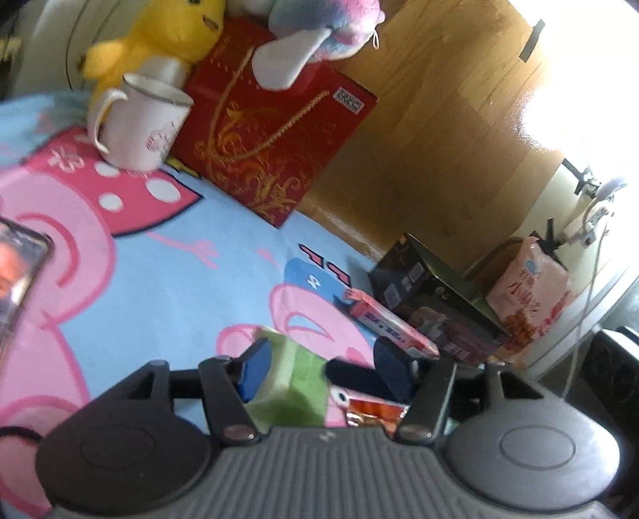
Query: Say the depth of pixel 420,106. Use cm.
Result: about 38.9 cm
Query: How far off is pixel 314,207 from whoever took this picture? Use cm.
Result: about 47.3 cm
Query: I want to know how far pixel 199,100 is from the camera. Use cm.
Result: about 29.1 cm
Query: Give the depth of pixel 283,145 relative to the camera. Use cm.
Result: about 31.5 cm
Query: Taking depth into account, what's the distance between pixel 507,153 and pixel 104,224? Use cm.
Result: about 56.3 cm
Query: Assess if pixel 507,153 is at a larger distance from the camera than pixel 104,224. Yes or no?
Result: yes
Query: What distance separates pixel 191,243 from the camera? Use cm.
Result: about 23.4 cm
